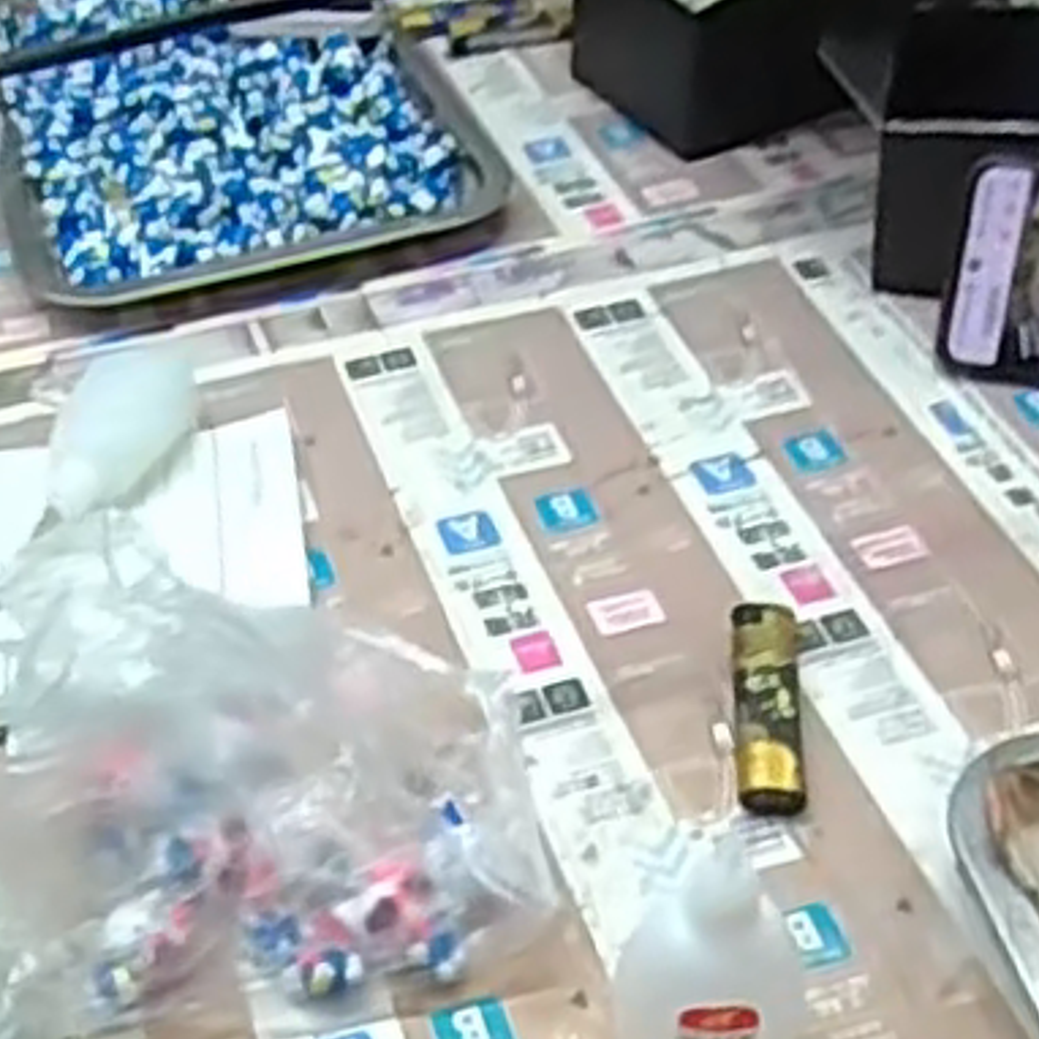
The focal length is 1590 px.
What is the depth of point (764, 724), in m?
0.485
